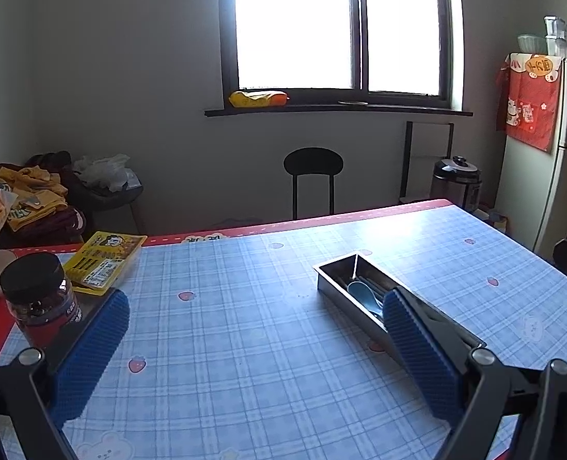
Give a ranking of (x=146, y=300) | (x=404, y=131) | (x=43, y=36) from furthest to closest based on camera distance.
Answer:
(x=404, y=131), (x=43, y=36), (x=146, y=300)

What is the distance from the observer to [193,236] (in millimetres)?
685

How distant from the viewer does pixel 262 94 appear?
1295 millimetres

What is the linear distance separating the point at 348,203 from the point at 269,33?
0.943 metres

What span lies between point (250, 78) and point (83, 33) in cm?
80.0

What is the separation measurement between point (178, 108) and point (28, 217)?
77.5 centimetres

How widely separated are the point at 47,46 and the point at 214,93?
798 millimetres

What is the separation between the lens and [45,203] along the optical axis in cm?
74.3

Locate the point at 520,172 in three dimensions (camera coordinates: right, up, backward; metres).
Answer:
(1.496, 0.315, -1.558)

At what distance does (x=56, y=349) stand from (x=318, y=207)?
149.5 centimetres

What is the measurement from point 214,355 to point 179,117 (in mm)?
1101

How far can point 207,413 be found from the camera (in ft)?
1.019

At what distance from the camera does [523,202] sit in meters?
1.574

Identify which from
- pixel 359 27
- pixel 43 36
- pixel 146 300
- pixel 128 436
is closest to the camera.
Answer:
pixel 128 436

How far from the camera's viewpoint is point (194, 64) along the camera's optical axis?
1.152 meters

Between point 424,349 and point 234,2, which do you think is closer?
point 424,349

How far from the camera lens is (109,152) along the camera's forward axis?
1181mm

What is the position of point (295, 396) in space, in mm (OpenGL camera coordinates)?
(17, -197, -337)

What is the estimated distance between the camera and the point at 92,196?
3.074ft

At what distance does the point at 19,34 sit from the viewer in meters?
0.733

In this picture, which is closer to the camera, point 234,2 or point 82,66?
point 82,66

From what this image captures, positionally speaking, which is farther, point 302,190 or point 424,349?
point 302,190

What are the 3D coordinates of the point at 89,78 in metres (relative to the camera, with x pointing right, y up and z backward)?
(-0.797, 0.620, -1.026)
